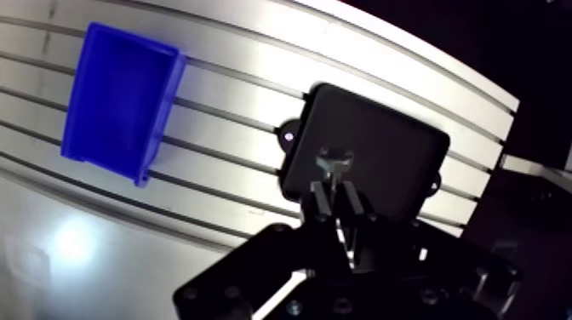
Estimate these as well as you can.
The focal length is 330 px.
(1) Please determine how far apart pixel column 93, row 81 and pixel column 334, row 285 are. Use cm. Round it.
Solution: I'd say 34 centimeters.
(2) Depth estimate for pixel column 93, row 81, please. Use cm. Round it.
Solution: Approximately 32 centimeters.
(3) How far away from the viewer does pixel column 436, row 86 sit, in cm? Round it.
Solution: Its depth is about 39 centimeters.
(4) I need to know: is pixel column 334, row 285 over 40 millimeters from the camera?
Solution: Yes.
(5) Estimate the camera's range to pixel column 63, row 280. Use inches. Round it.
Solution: Somewhere near 17 inches.
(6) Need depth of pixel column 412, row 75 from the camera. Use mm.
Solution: The camera is 379 millimeters from pixel column 412, row 75.
